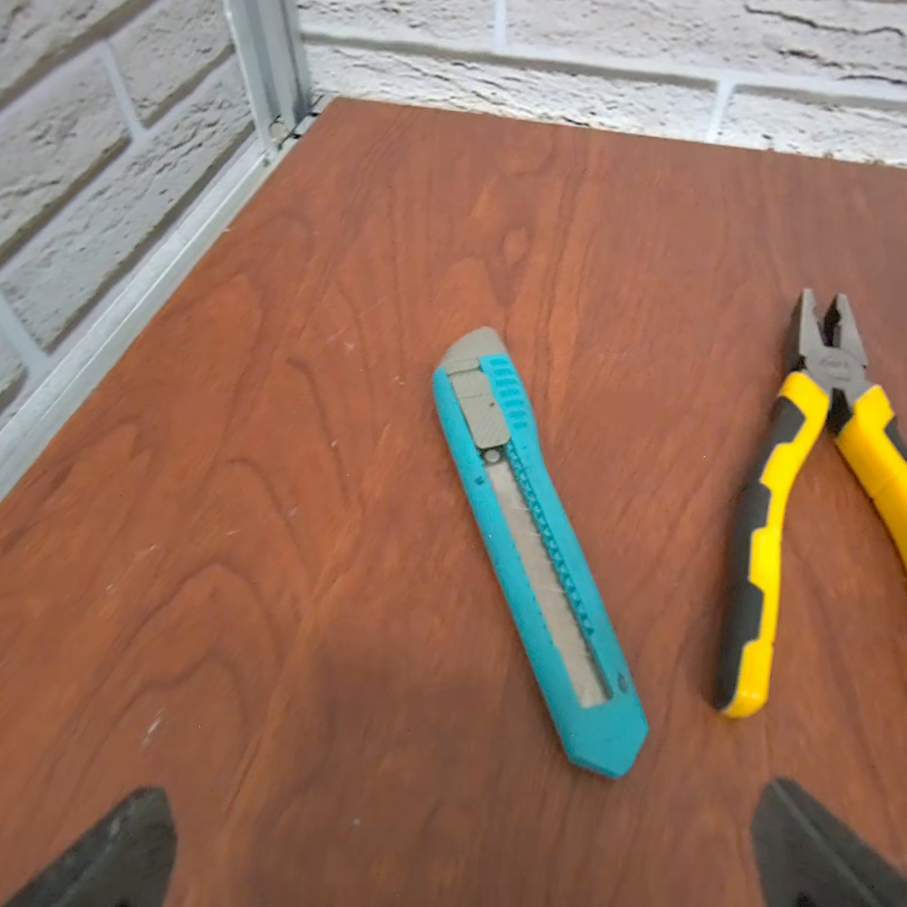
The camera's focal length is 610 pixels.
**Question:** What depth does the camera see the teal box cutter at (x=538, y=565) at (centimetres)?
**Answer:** Around 19.4 centimetres.

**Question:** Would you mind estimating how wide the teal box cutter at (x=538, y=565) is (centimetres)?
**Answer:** About 2.7 centimetres.

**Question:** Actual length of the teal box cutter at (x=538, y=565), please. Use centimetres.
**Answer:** Approximately 15.3 centimetres.

